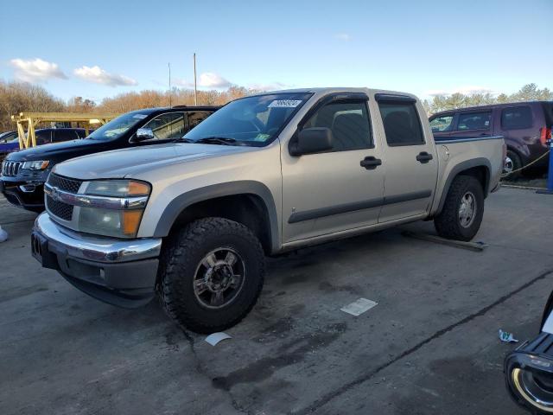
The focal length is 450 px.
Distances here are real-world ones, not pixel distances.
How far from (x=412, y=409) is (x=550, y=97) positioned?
25.5 metres

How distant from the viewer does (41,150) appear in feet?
21.1

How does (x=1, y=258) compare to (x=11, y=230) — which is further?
(x=11, y=230)

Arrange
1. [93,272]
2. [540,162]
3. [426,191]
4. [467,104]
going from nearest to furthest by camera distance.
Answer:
[93,272], [426,191], [540,162], [467,104]

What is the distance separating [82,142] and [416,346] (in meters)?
5.81

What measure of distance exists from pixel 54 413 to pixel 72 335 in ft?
3.10

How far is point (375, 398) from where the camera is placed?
2.45 m

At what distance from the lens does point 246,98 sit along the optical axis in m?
4.56

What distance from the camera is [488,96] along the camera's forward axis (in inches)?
977

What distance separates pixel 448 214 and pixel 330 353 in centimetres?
290

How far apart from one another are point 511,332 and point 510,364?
1872 mm

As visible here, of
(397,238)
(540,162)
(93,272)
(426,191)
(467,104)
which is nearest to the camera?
(93,272)

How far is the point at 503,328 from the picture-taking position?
3184 mm

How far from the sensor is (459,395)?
245cm

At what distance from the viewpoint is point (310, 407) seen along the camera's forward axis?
2387 millimetres

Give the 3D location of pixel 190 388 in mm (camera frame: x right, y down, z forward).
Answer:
(-495, 1043, 2590)

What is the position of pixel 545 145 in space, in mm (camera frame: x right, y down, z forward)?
(5671, -1302, 9469)

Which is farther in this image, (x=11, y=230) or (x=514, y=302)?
(x=11, y=230)

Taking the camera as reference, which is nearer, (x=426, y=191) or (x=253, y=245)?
(x=253, y=245)

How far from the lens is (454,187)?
5168mm

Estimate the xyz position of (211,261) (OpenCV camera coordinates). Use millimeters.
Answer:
(-453, 375, 3121)

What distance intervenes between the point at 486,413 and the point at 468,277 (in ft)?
6.90

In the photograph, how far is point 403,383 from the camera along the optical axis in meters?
2.57
